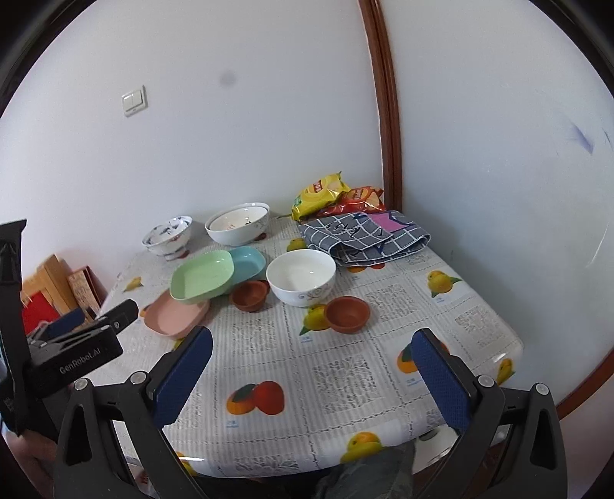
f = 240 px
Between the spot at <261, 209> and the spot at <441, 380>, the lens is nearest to the spot at <441, 380>.
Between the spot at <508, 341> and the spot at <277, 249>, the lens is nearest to the spot at <508, 341>.
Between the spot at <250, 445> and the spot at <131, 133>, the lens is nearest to the spot at <250, 445>.
